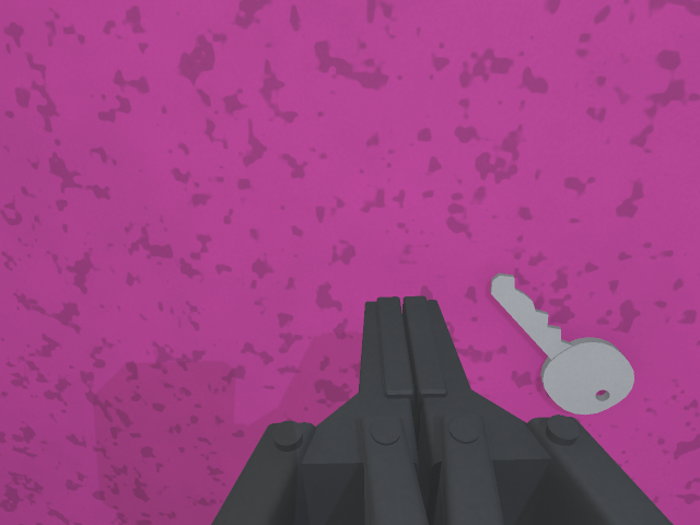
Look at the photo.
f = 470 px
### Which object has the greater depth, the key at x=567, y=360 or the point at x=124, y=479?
the point at x=124, y=479

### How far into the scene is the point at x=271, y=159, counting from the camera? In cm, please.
13.2cm

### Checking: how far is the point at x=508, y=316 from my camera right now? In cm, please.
13.9cm

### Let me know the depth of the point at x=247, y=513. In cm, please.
6.3cm

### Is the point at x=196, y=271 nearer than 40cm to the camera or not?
yes

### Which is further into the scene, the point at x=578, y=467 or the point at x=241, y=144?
the point at x=241, y=144

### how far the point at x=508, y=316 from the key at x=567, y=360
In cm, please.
2.1cm

